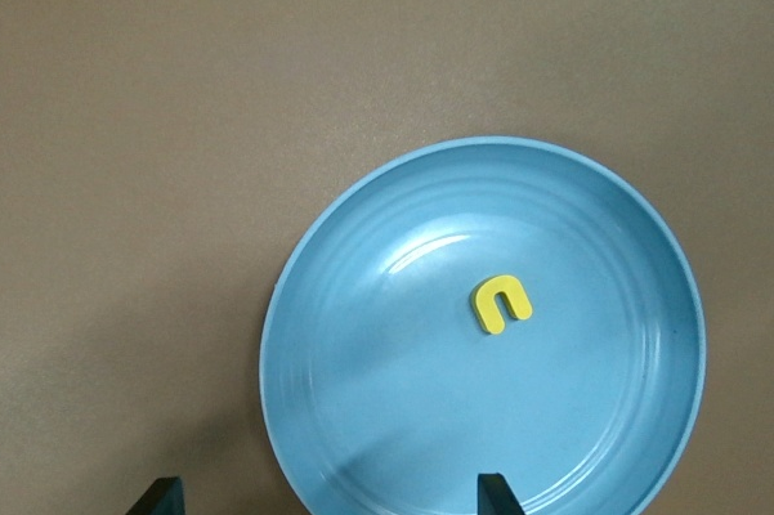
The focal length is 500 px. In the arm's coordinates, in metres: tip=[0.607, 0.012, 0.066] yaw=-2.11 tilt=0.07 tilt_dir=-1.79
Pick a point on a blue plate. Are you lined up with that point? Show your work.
Blue plate: at (394, 402)
Going straight down, the gripper lands at: (329, 421)
Offset right in the picture ≈ 0.029 m
Offset up in the picture ≈ 0.006 m
Picture right, in the arm's axes = (cos(yaw), sin(yaw)) = (cos(-2.11), sin(-2.11)) = (-0.513, -0.858)
Picture up, in the arm's axes = (-sin(yaw), cos(yaw)) = (0.858, -0.513)
Move = offset right × picture right + offset up × picture up = 0.029 × (-0.513, -0.858) + 0.006 × (0.858, -0.513) = (-0.010, -0.028) m
New position = tip + move = (0.607, 0.012) + (-0.010, -0.028) = (0.597, -0.016) m
Distance to move = √((-0.010)² + (-0.028)²) = 0.030 m
Lined up (within 0.02 m)? 0.030 ≥ 0.02, so no
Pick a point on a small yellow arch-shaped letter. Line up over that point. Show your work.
Small yellow arch-shaped letter: at (506, 286)
Going straight down, the gripper lands at: (329, 421)
Offset right in the picture ≈ 0.079 m
Offset up in the picture ≈ 0.059 m
Picture right, in the arm's axes = (cos(yaw), sin(yaw)) = (cos(-2.11), sin(-2.11)) = (-0.513, -0.858)
Picture up, in the arm's axes = (-sin(yaw), cos(yaw)) = (0.858, -0.513)
Move = offset right × picture right + offset up × picture up = 0.079 × (-0.513, -0.858) + 0.059 × (0.858, -0.513) = (0.010, -0.098) m
New position = tip + move = (0.607, 0.012) + (0.010, -0.098) = (0.617, -0.086) m
Distance to move = √(0.010² + (-0.098)²) = 0.099 m
Already lined up (within 0.02 m)? 0.099 ≥ 0.02, so no
